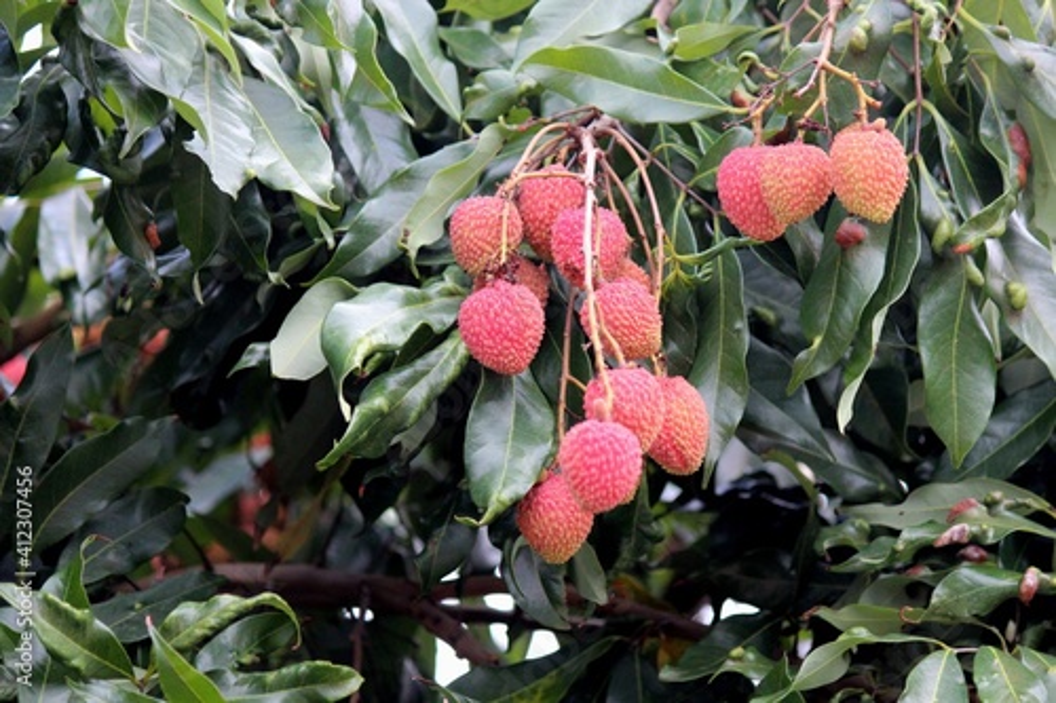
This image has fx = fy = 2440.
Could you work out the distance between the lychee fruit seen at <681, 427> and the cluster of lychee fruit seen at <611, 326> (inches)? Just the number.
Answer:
1.9
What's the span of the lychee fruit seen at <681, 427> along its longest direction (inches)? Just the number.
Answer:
1.3
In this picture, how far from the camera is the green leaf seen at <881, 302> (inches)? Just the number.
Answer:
36.9
